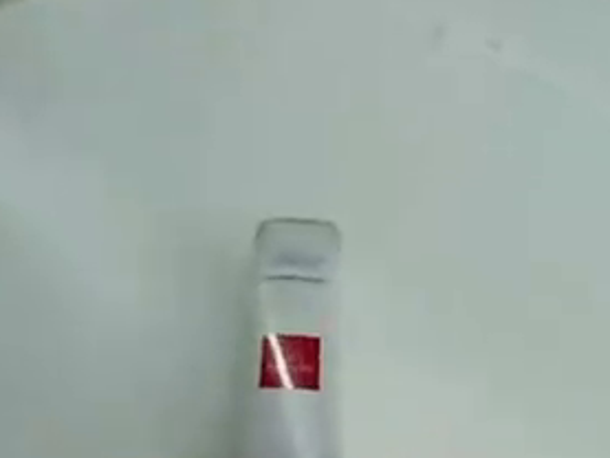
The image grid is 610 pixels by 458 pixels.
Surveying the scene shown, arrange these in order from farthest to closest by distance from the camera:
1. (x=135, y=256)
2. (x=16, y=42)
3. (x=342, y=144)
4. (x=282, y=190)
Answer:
(x=16, y=42)
(x=342, y=144)
(x=282, y=190)
(x=135, y=256)

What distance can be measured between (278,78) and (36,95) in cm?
15.2

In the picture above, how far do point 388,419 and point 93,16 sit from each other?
372 mm

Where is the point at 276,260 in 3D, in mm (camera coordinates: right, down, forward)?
(-8, 9, 138)

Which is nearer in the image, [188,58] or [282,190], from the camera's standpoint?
[282,190]

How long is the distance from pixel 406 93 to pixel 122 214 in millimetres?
170

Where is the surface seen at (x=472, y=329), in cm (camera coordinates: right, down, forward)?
(6.0, 3.5, 15.6)

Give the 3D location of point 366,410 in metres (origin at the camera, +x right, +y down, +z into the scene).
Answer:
(0.019, 0.055, 0.134)

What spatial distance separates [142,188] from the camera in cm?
19.3

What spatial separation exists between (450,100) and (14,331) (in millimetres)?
250

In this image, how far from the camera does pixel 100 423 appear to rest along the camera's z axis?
0.124 m

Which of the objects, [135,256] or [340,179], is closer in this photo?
[135,256]

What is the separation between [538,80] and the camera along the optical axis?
0.294m

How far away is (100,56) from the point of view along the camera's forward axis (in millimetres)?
281

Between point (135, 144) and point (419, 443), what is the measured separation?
18.1cm

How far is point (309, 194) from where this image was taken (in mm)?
196

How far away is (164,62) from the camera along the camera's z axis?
0.892ft

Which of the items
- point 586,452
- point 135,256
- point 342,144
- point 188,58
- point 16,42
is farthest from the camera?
point 16,42

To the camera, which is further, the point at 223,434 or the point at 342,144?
the point at 342,144

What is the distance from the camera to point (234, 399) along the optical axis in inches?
5.27

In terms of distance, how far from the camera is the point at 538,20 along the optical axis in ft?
1.280

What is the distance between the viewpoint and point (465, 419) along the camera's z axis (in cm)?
13.3

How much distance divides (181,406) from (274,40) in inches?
9.64
